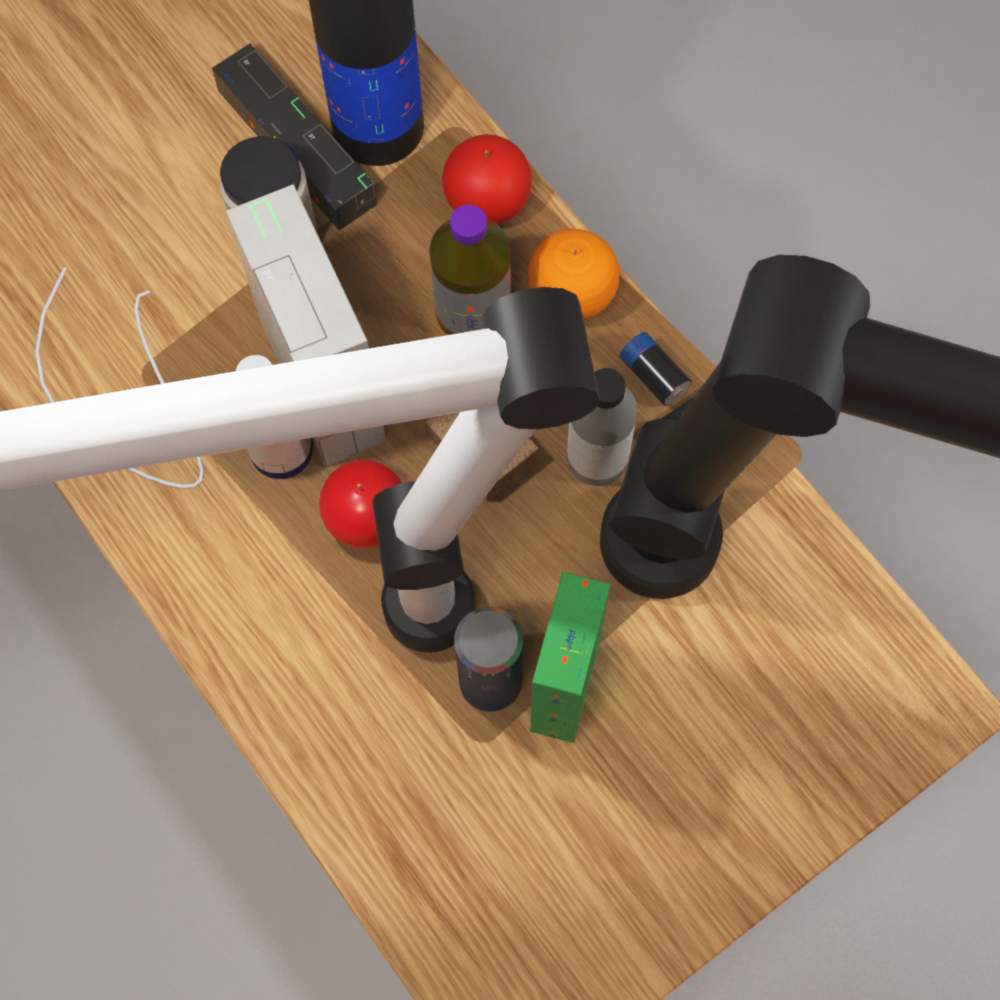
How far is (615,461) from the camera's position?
141.5 centimetres

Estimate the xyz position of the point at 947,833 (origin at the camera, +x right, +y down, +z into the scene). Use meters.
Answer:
(0.570, 0.425, 2.118)

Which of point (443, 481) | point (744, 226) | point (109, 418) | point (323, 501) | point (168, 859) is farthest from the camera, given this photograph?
point (744, 226)

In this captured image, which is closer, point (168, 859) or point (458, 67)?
point (168, 859)

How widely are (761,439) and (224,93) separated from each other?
0.733 m

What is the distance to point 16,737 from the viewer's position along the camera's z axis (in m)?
2.170

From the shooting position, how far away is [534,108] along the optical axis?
8.199 ft

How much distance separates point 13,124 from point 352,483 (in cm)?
53.1

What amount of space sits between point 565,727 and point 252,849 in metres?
0.902

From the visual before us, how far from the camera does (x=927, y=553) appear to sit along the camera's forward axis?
7.378ft

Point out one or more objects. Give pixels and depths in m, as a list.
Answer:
- box [568, 656]: 1.235 m

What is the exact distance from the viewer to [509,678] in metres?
1.305

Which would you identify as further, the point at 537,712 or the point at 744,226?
the point at 744,226

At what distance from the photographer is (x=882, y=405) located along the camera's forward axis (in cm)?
102.1

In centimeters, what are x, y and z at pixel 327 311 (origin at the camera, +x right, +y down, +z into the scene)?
(-13.4, -14.7, 129.4)

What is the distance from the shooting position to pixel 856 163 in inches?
96.91

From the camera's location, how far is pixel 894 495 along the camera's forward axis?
2278mm

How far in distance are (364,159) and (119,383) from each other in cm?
31.3
